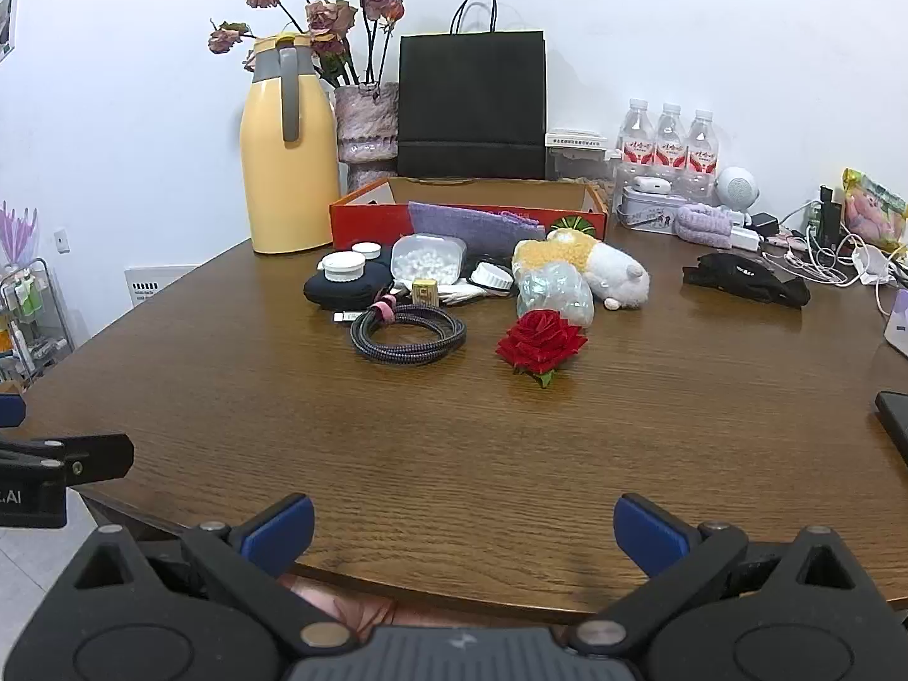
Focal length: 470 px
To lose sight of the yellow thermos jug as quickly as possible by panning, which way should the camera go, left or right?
right
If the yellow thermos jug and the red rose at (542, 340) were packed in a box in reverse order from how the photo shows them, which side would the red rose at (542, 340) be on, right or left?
left
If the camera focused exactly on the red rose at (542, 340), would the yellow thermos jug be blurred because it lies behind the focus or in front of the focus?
behind the focus
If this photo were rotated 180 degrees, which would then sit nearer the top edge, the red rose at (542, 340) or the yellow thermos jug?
the red rose
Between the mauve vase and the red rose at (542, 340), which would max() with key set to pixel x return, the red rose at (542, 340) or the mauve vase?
the red rose
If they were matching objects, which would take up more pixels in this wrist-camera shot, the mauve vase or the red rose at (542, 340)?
the red rose
